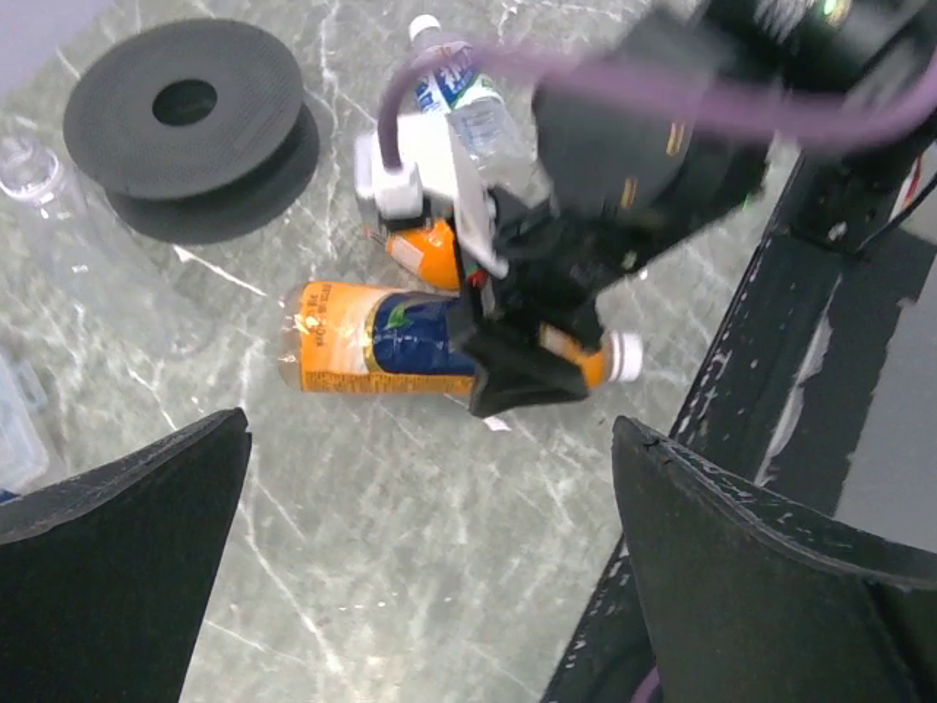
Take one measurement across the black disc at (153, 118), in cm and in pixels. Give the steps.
True size ≈ 19.8 cm
Edges: (67, 147), (299, 70)
Size in pixels = √((299 - 67)² + (147 - 70)²) = 244 px
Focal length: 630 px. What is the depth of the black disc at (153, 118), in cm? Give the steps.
Distance from the camera = focal length · true size / size in pixels = 630 · 19.8 / 244 = 51.1 cm
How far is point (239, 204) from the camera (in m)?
0.533
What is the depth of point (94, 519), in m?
0.086
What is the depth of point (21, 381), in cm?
45.9
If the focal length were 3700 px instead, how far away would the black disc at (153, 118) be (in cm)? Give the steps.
Distance from the camera = focal length · true size / size in pixels = 3700 · 19.8 / 244 = 300.2 cm
